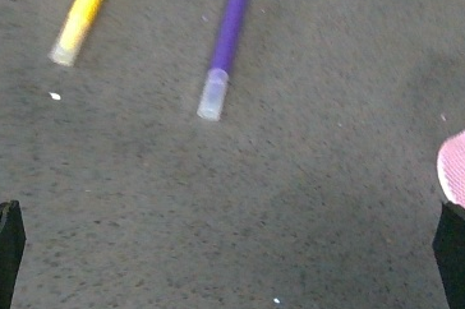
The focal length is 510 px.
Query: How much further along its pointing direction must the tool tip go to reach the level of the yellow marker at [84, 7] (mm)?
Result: 284 mm
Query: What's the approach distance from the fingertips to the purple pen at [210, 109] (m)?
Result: 0.235 m
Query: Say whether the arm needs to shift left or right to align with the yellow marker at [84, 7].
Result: left
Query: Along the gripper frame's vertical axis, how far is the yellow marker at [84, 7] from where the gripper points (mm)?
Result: 48 mm down
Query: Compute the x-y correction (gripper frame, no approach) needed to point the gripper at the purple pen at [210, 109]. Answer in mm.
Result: 14 mm right, 106 mm down
